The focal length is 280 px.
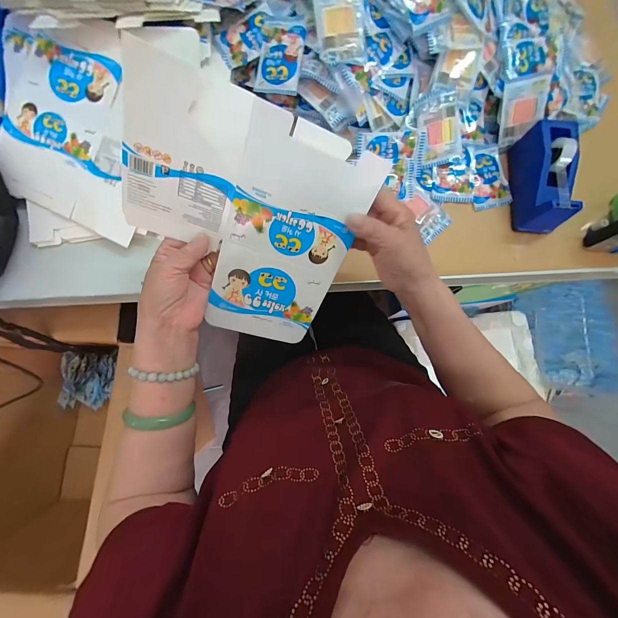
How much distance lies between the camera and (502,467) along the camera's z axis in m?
0.212

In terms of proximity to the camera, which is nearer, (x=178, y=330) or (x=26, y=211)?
(x=178, y=330)

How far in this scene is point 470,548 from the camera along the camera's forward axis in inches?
6.35

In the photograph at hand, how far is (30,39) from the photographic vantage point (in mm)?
409

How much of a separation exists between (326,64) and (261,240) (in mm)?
291

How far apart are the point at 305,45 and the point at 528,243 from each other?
1.481ft

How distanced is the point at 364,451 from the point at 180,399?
22.0cm

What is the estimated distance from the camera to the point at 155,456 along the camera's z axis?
0.331 meters

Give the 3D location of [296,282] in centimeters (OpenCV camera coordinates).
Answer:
(-1.5, -3.4, 35.3)

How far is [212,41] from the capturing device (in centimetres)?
42.3

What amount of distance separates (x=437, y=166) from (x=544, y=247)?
0.693 feet

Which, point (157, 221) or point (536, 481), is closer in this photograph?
point (536, 481)

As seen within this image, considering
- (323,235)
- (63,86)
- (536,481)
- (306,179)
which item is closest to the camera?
(536,481)

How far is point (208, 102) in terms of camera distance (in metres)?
0.239

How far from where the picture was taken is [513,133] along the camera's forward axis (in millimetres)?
450

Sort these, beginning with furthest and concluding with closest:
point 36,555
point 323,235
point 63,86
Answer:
point 36,555 > point 63,86 > point 323,235

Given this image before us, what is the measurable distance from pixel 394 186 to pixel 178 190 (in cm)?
32.7

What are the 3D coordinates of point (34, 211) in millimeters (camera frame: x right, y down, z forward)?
(-418, -149, 426)

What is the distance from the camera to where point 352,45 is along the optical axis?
0.390m

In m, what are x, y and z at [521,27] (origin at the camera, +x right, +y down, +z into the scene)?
(0.324, -0.429, 0.427)

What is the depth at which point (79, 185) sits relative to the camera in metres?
0.414

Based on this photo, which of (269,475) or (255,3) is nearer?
(269,475)

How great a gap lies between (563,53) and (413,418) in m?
0.588
